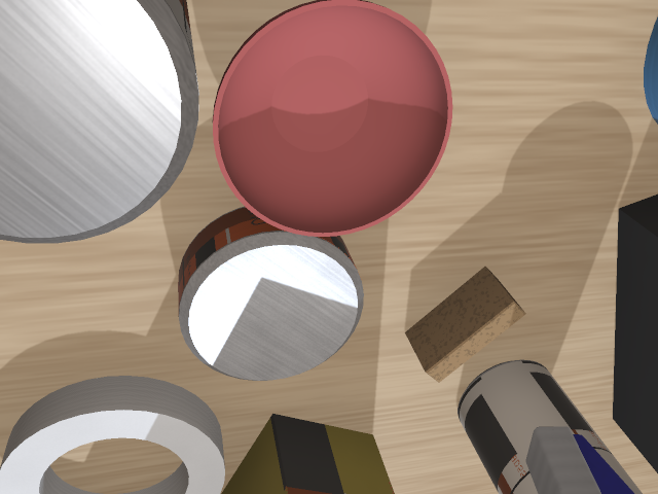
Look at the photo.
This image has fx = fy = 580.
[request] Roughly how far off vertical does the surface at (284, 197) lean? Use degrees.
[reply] 38°
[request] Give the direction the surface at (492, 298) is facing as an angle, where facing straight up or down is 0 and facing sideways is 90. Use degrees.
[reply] 90°
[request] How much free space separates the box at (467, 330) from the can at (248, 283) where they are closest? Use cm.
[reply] 5 cm
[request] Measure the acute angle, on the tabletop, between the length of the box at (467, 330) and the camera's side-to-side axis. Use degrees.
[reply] 42°
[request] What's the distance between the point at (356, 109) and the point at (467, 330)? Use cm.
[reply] 13 cm
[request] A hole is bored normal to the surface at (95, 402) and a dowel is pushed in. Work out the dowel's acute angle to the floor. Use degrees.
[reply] 0°
